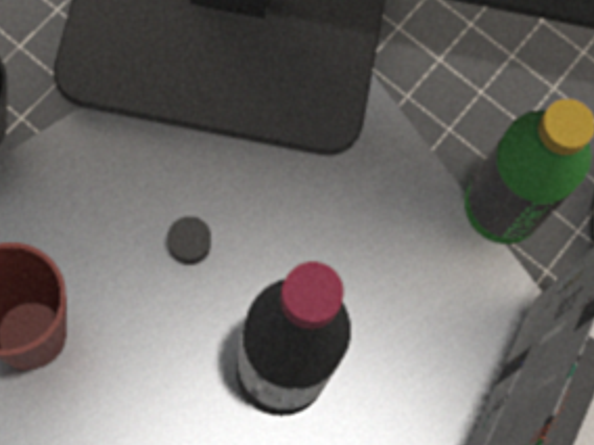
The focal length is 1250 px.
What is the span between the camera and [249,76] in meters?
0.875

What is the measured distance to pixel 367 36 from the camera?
0.891 meters

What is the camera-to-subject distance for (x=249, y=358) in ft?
2.296

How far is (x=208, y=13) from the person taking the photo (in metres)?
0.886

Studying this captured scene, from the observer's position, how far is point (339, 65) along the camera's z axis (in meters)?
0.883

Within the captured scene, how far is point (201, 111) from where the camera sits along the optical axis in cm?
86.5

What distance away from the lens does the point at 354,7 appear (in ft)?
2.943
